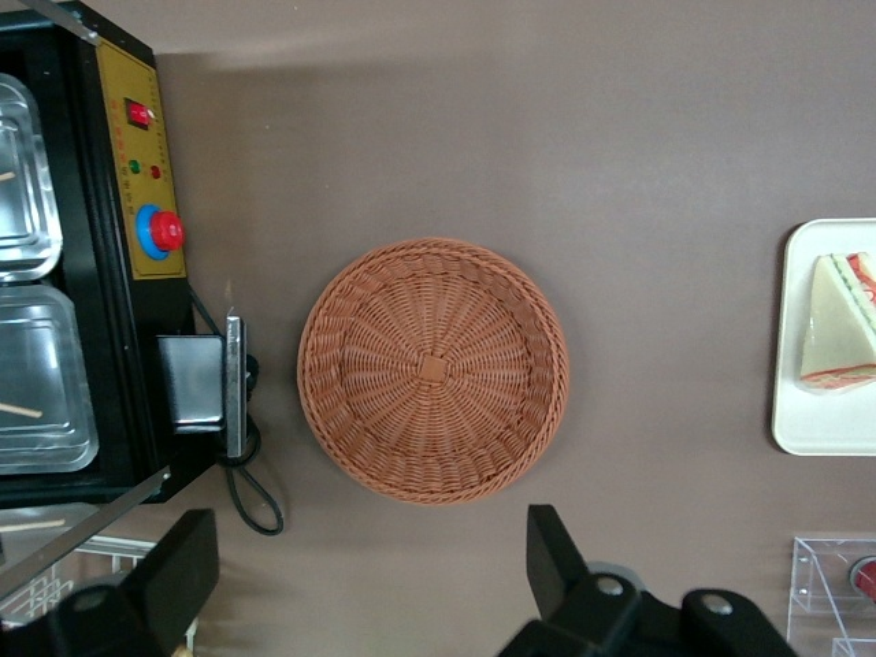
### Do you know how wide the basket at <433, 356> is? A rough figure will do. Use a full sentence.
For the basket at <433, 356>, the width is 29 centimetres.

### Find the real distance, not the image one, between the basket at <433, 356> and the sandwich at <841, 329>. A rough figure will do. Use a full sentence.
The 3D distance between the basket at <433, 356> and the sandwich at <841, 329> comes to 45 centimetres.

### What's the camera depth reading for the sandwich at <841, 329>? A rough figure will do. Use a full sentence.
The camera is separated from the sandwich at <841, 329> by 58 centimetres.

